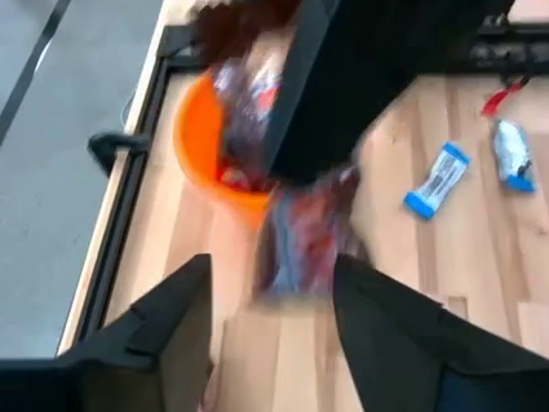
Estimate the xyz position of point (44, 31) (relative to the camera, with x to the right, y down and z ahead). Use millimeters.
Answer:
(-1110, -844, 1901)

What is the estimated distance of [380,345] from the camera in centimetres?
8.0

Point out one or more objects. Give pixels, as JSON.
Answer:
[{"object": "packet", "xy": [302, 236]}]

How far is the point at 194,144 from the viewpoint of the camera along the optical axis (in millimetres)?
388

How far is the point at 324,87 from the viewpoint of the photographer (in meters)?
0.087

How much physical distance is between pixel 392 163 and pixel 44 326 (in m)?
1.216

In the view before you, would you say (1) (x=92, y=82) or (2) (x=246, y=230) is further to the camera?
(1) (x=92, y=82)

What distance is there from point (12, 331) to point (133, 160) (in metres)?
1.097

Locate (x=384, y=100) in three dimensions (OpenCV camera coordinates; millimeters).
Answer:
(24, -24, 96)

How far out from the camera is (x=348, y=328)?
0.095 m

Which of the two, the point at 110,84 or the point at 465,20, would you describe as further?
the point at 110,84

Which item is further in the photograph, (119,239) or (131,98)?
(131,98)

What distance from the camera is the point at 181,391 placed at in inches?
2.74

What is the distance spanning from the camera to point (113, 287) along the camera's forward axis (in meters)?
0.440

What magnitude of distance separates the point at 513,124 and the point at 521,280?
0.574 feet

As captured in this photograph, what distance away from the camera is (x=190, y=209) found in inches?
18.85

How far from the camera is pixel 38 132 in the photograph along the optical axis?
1615mm

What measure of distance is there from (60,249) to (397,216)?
1.252 m
